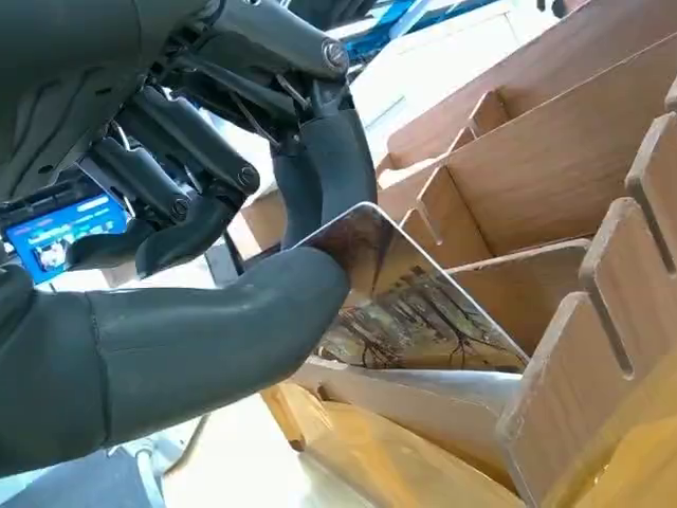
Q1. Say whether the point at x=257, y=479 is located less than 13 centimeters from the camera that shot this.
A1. no

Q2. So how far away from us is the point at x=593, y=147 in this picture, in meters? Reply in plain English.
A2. Relative to the camera, the point at x=593, y=147 sits at a depth of 0.162 meters.

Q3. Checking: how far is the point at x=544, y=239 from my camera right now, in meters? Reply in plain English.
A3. Looking through the camera, the point at x=544, y=239 is about 0.194 meters away.

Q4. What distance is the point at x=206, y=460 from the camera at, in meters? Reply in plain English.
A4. Seen from the camera, the point at x=206, y=460 lies at a depth of 0.301 meters.

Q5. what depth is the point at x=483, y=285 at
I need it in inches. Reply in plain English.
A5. From the viewpoint of this photo, the point at x=483, y=285 is 5.2 inches away.

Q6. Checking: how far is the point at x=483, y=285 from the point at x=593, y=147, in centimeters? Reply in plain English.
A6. Taking depth into account, the point at x=483, y=285 and the point at x=593, y=147 are 7.4 centimeters apart.

